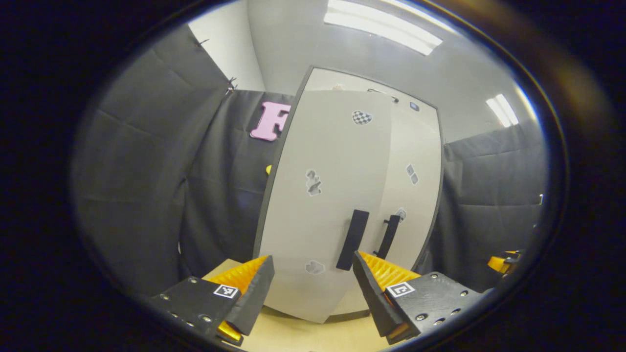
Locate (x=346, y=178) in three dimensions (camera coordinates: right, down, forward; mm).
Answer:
(76, 2, 342)

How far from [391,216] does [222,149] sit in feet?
3.231

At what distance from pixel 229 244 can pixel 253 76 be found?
2.457 m

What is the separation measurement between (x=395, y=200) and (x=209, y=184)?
3.179 ft

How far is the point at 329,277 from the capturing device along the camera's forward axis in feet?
1.006

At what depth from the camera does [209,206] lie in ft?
2.638

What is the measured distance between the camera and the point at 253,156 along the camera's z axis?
90.4cm

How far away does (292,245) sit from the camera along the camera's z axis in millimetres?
331

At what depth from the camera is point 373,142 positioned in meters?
0.333

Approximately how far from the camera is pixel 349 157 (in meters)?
0.347

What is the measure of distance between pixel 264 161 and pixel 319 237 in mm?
711

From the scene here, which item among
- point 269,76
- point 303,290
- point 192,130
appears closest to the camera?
point 303,290

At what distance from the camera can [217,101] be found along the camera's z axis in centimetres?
87.3

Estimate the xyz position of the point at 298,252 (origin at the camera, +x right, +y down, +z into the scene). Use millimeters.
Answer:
(-35, 199, 328)

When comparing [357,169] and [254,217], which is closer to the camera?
[357,169]

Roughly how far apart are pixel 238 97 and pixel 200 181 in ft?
2.447

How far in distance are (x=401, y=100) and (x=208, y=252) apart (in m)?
1.391

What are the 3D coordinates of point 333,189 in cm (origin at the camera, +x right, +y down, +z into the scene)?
(4.5, 3.0, 34.4)

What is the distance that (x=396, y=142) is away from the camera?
0.382m

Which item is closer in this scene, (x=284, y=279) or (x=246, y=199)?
(x=284, y=279)

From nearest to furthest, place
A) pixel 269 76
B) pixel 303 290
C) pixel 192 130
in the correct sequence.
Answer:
pixel 303 290
pixel 192 130
pixel 269 76

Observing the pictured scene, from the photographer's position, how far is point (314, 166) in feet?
1.173

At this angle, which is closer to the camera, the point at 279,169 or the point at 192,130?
the point at 279,169
